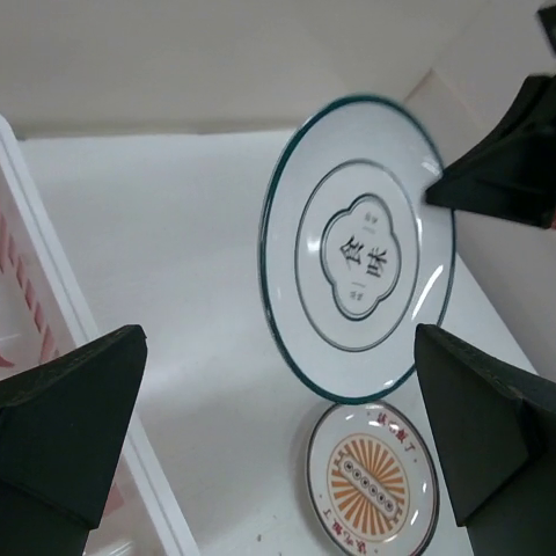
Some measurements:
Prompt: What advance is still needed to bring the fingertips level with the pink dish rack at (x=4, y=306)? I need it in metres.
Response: 0.130 metres

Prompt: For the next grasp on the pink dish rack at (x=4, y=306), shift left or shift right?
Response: left

